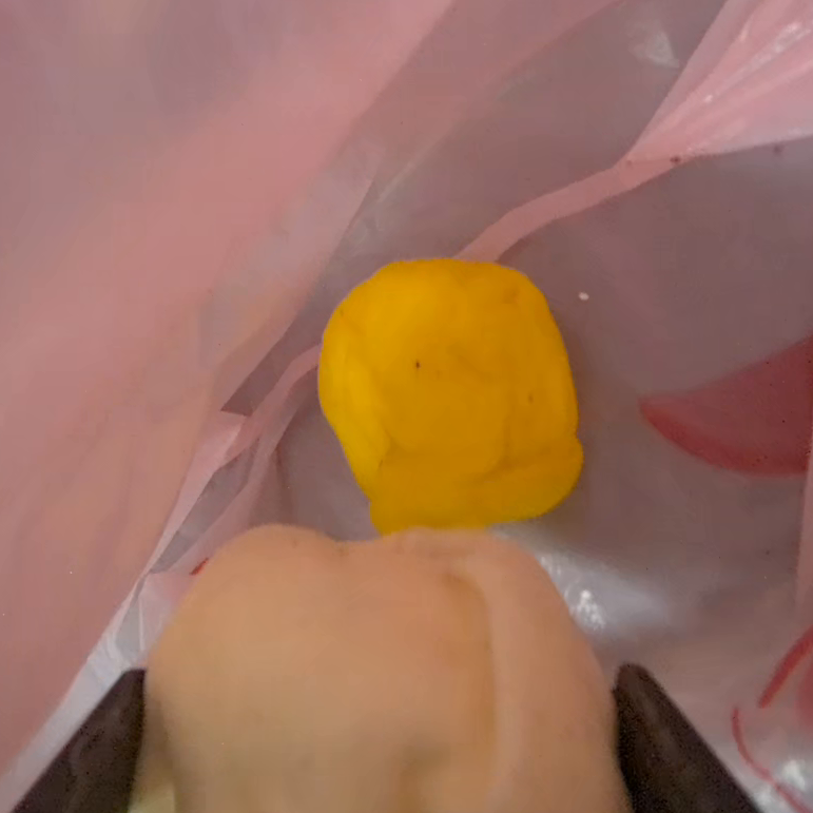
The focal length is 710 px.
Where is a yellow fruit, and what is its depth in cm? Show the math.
Location: (448, 398)
Endpoints: (326, 416), (570, 370)
Span in pixels = sqrt((570 - 326)**2 + (416 - 370)**2) = 248 px
Actual span ~ 6.0 cm
Distance = focal length * actual span / span in pixels = 710 * 6.0 / 248 = 17.2 cm
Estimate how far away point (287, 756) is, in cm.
8.5
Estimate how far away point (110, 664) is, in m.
0.261
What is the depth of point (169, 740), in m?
0.091
